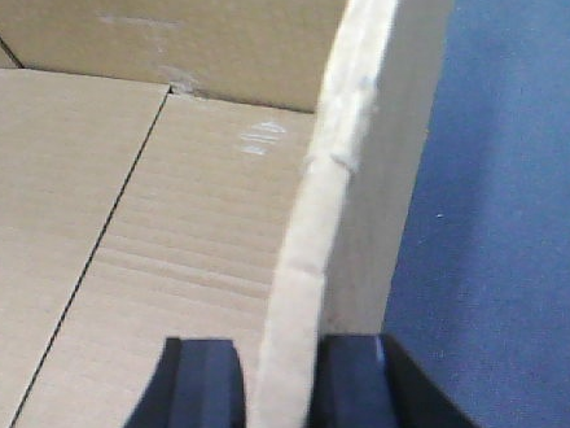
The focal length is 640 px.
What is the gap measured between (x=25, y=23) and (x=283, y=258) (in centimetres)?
32.5

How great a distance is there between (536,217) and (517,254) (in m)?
0.037

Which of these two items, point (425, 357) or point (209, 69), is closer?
point (209, 69)

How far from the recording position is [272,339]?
0.088m

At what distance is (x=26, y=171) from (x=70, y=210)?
0.137 ft

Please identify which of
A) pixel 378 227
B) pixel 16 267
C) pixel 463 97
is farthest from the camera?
pixel 463 97

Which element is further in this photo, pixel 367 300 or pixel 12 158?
pixel 12 158

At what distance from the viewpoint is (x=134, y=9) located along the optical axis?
31.8cm

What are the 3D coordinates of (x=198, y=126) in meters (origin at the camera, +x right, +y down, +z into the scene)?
(-0.048, -0.049, 0.355)

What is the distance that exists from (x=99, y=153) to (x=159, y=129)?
1.46 inches

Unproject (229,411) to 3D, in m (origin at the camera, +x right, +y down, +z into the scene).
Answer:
(-0.007, 0.027, 0.087)

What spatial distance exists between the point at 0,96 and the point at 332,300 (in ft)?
1.176

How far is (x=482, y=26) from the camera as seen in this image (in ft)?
2.000

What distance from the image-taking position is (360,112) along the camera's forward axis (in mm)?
93

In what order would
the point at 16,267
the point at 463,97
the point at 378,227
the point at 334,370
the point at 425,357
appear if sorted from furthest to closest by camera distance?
the point at 463,97
the point at 425,357
the point at 16,267
the point at 378,227
the point at 334,370

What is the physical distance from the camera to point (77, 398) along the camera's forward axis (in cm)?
29.1

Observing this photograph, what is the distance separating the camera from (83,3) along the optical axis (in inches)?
12.84

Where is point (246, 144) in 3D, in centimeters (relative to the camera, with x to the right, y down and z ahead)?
(-2.1, -3.8, 34.4)

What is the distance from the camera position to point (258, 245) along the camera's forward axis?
31.4 centimetres

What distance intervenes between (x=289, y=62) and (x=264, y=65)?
0.014 metres

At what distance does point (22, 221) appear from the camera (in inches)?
13.63

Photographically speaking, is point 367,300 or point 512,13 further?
point 512,13

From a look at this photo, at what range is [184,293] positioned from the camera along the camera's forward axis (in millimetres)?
307
